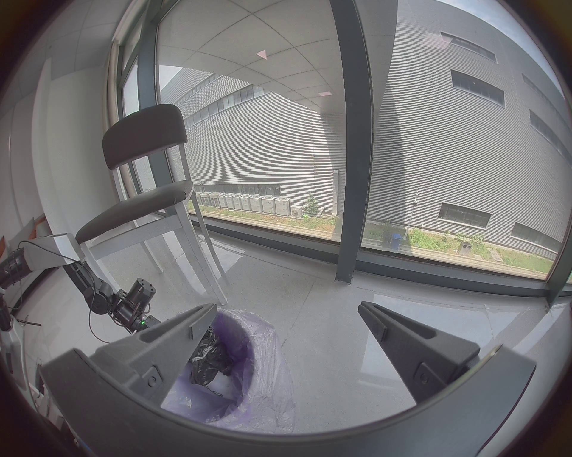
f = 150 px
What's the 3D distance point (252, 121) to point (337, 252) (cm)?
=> 69.5
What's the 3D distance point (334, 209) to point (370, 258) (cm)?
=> 25.4
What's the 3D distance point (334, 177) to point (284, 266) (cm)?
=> 44.1
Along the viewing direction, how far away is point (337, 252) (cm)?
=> 64.7
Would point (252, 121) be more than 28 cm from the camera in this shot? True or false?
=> True
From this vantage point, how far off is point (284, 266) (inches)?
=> 27.6
